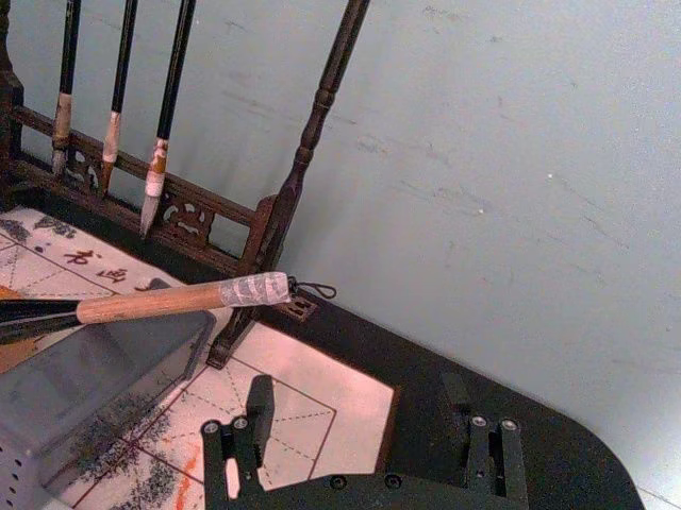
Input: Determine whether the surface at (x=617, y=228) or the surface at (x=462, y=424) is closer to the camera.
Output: The surface at (x=462, y=424).
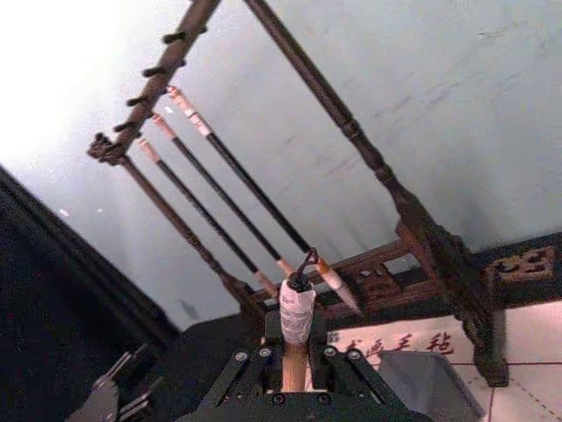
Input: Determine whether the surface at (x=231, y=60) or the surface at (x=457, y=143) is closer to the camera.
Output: The surface at (x=457, y=143).
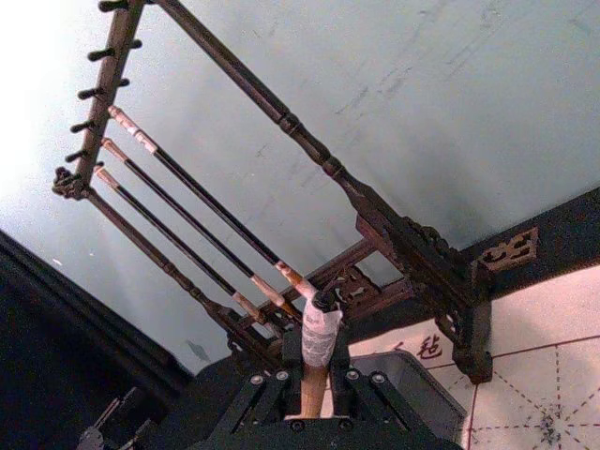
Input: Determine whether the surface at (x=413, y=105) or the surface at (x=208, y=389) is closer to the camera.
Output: The surface at (x=413, y=105).
